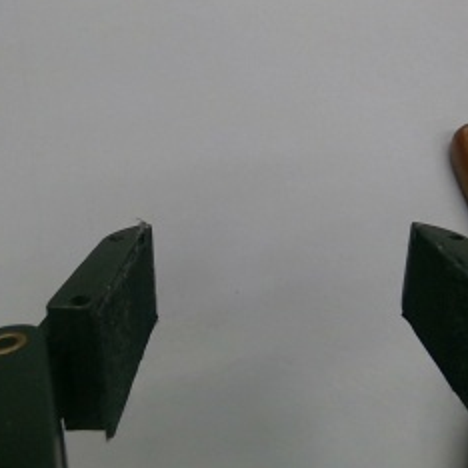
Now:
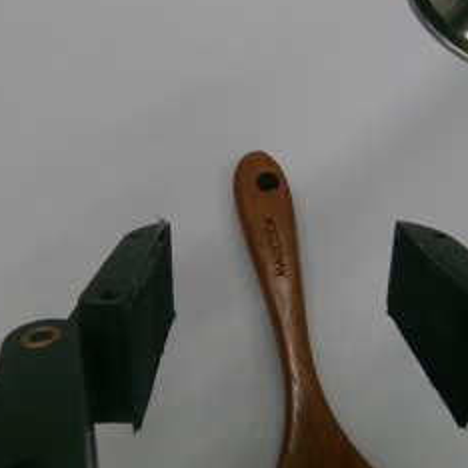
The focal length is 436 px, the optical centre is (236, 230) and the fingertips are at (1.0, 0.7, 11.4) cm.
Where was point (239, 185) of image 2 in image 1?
[463, 142]
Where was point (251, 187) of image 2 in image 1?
out of view
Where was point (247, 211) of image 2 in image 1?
out of view
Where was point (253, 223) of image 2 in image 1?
out of view
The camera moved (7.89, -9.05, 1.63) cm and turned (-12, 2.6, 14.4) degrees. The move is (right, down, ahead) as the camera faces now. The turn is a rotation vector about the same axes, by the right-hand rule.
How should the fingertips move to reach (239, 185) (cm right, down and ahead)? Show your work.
In image 1: (463, 142)
Lens distortion: small
Corrected for the turn = (463, 142) rotated by (12, -2.6, -14.4) degrees = (413, -11)
Shift in y = -11 - 185 = -196 px
Pixels from centre = -11 - 230 = -241 px
Depth = (focal length * move down - pixels from centre * move ahead) / shift = (436 * (-9.05) - (-241) * 1.63) / (-196) = (-3945.8 - (-392.83)) / (-196) = -3552.97 / (-196) = 18.1 cm
Right of the camera = (x - centre x) * depth / focal length = (239 - 236) * 18.1 / 436 = 0.1 cm
Down from the camera = (y - centre y) * depth / focal length = (185 - 230) * 18.1 / 436 = -1.9 cm
Offset = (right, down, depth) - fingertips = (0.1, -1.9, 18.1) - (1.0, 0.7, 11.4) = (-0.9, -2.6, 6.7) cm
Between the fingers? no
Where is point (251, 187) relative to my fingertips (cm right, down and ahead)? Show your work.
In image 1: out of view, so can't triangulate
Depth: about 17.7 cm
Right of the camera = (x - centre x) * depth / focal length = (251 - 236) * 17.7 / 436 = 0.6 cm
Down from the camera = (y - centre y) * depth / focal length = (187 - 230) * 17.7 / 436 = -1.7 cm
Offset = (right, down, depth) - fingertips = (0.6, -1.7, 17.7) - (1.0, 0.7, 11.4) = (-0.4, -2.4, 6.3) cm
Between the fingers? no
